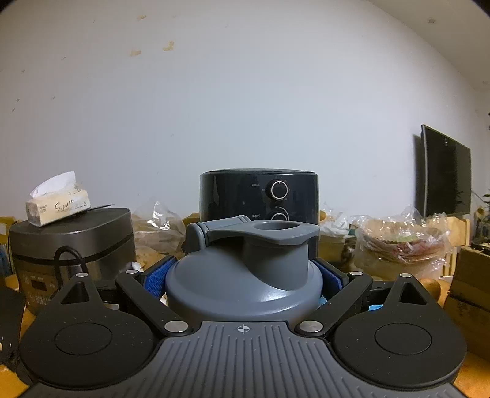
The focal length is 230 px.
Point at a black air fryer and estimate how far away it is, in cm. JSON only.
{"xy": [259, 196], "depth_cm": 40.1}
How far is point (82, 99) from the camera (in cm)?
66.0
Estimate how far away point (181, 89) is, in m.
0.76
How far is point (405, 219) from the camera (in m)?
0.54
